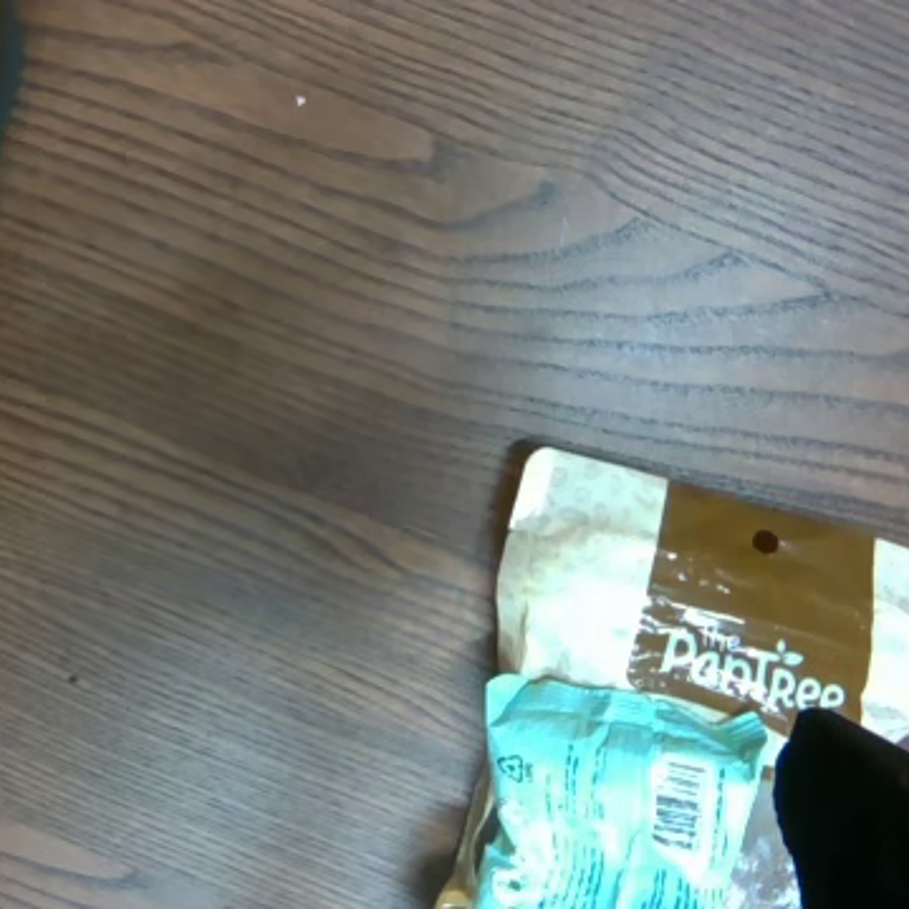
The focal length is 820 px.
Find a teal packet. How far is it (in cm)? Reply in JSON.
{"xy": [624, 778], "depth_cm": 23.6}
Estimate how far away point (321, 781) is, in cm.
29.6
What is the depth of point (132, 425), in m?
0.277
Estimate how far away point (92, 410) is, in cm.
27.7
